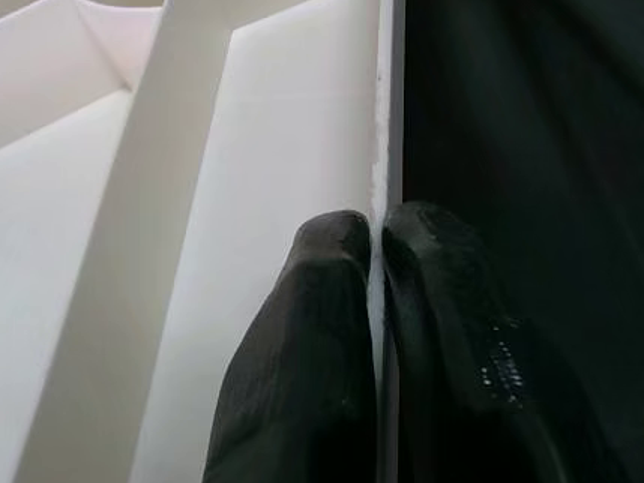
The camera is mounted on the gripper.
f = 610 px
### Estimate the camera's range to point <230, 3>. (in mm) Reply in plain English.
It's roughly 214 mm from the lens.

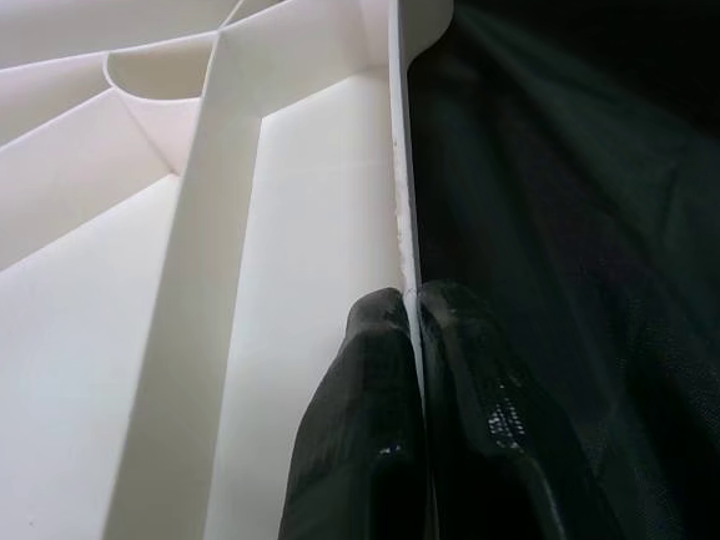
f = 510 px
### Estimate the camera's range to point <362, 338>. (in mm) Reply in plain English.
It's roughly 73 mm from the lens.

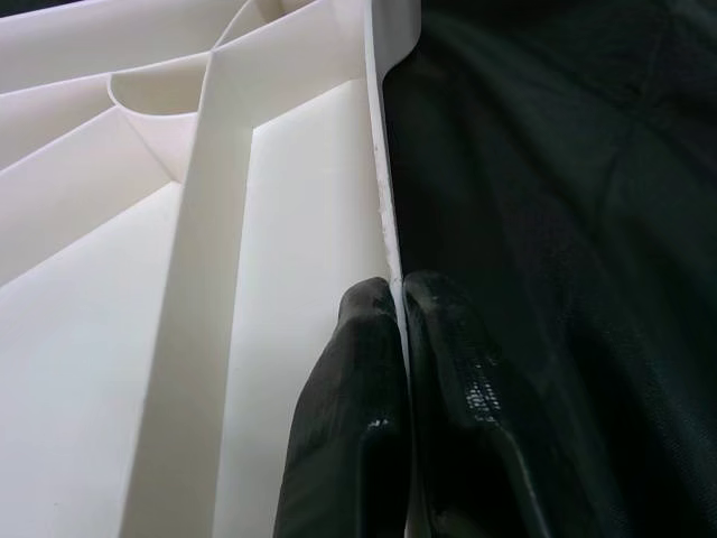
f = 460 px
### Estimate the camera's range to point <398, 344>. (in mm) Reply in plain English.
It's roughly 74 mm from the lens.

